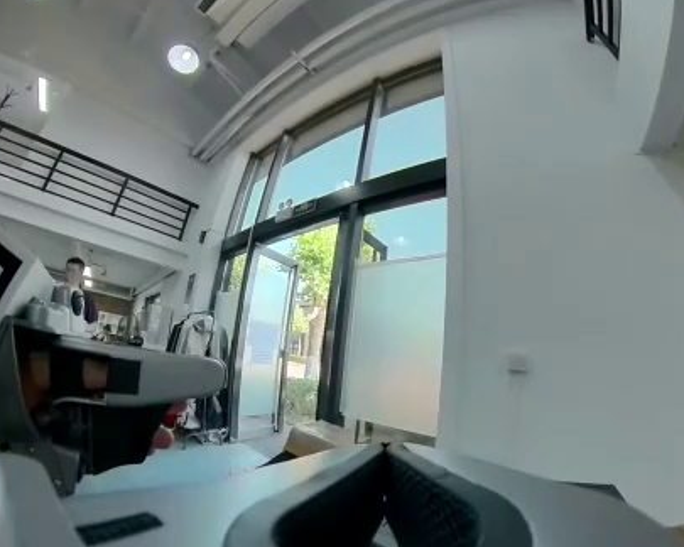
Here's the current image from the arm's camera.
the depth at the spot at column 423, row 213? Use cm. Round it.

I'd estimate 197cm.

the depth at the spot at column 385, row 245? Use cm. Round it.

I'd estimate 211cm.

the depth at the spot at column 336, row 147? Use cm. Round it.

I'd estimate 307cm.

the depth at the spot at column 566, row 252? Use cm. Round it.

I'd estimate 92cm.

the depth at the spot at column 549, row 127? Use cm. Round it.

I'd estimate 115cm.

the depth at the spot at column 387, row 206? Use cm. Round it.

I'd estimate 219cm.

